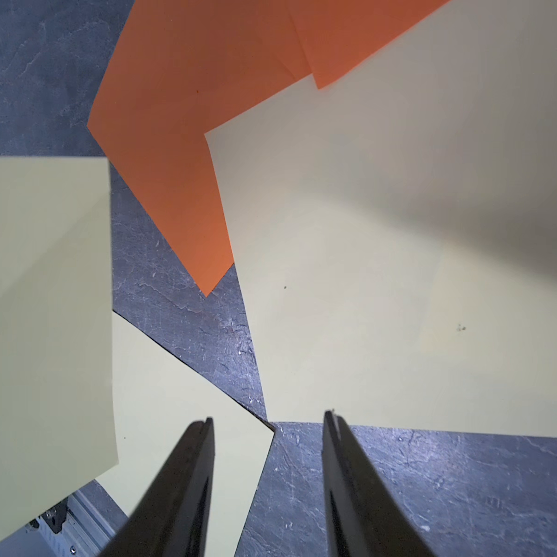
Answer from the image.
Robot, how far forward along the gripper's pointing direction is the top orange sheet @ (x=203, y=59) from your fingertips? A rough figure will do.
19 centimetres
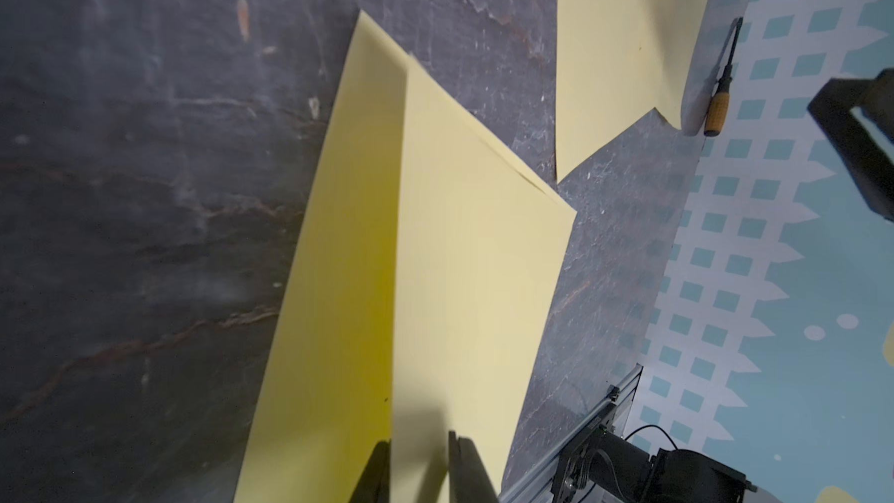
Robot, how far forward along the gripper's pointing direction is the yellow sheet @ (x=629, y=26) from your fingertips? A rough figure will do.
20 centimetres
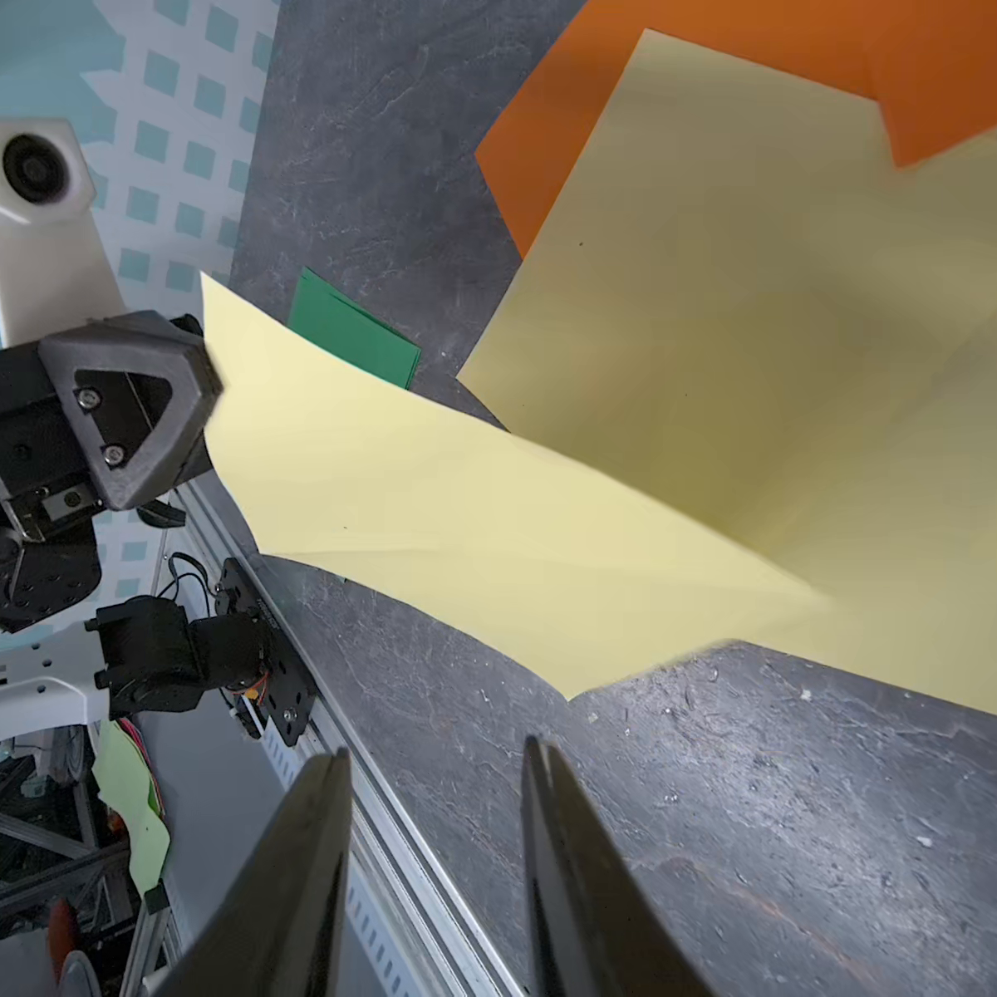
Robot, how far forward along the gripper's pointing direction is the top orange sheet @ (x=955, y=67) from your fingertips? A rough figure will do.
17 centimetres
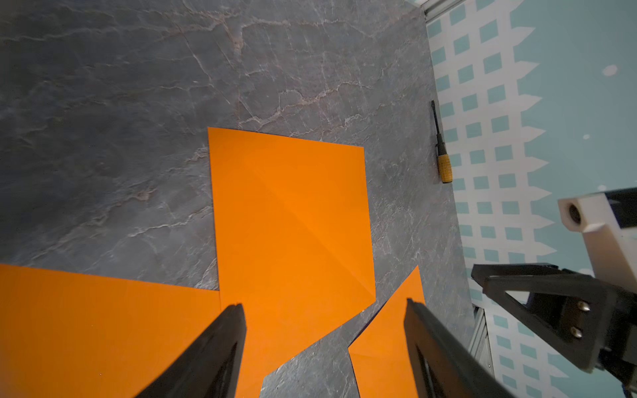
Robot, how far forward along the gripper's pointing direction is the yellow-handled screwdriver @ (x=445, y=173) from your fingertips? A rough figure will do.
36 centimetres
